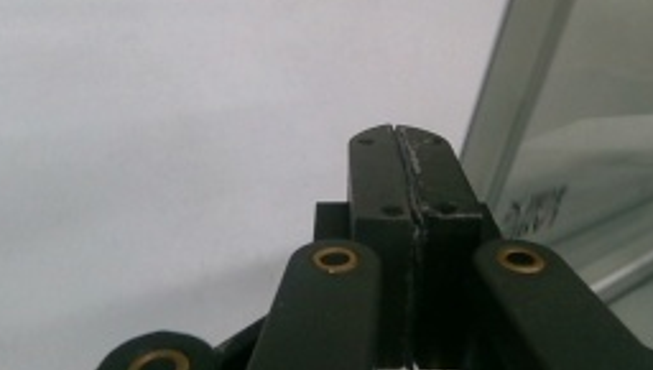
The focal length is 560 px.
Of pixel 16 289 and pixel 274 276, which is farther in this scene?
pixel 274 276

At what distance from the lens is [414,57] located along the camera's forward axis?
0.809 ft

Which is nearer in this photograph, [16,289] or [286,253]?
[16,289]

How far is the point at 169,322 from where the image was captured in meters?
0.16

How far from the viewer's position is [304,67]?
0.716ft

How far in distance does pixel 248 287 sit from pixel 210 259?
1.4 cm

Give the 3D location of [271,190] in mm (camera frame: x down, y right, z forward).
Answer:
(2, -18, 188)

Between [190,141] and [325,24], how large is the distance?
0.09m

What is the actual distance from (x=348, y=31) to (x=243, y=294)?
0.13 metres

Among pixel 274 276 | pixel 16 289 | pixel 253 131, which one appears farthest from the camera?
pixel 253 131

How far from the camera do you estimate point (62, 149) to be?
0.17 m

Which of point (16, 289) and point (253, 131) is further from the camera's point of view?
point (253, 131)

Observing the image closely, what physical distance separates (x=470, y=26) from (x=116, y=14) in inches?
6.57

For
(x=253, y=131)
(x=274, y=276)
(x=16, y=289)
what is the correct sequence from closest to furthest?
(x=16, y=289) → (x=274, y=276) → (x=253, y=131)

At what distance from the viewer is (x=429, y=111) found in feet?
0.77

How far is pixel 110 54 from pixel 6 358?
10.0 cm

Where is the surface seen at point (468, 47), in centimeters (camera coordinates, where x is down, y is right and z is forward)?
(-6.7, 6.9, 26.5)

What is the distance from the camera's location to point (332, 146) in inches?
8.12

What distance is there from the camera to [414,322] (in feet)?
0.24

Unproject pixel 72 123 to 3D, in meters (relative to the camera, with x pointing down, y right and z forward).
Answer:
(-0.019, -0.078, 0.172)

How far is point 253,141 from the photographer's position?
194 millimetres

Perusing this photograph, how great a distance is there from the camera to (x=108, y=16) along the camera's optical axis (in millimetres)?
194

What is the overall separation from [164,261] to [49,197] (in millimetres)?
37
